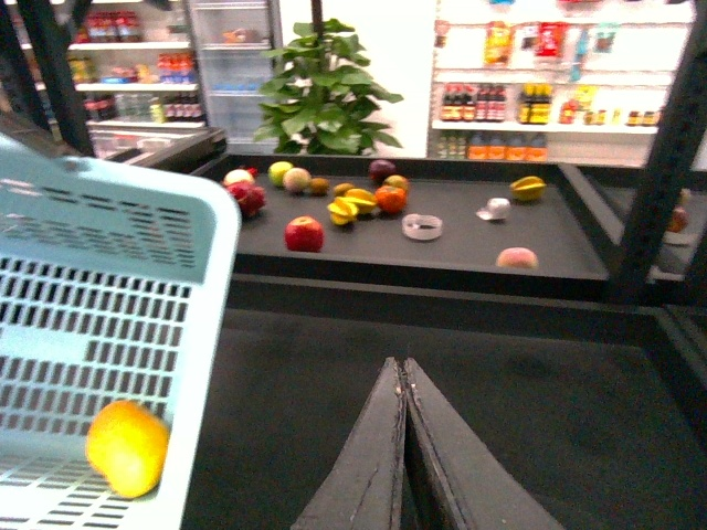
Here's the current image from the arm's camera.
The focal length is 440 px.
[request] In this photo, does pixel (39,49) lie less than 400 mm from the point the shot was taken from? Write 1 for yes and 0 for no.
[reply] 0
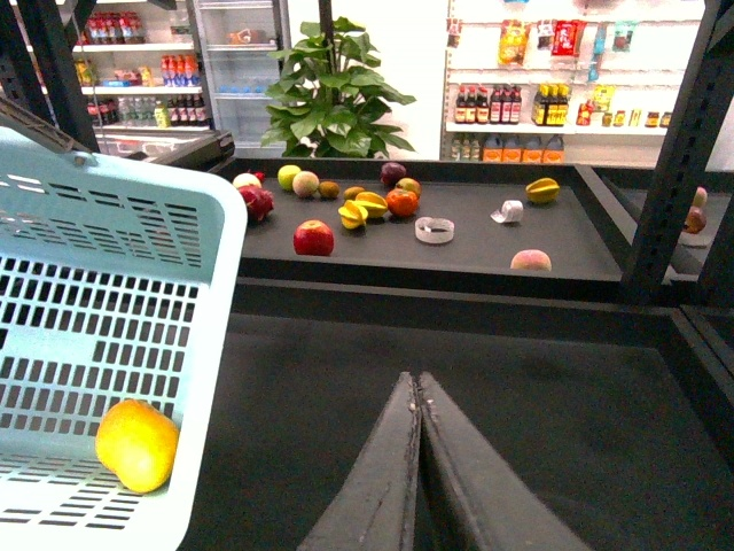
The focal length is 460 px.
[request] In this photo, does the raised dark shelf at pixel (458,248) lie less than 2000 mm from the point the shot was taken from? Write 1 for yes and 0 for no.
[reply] 1
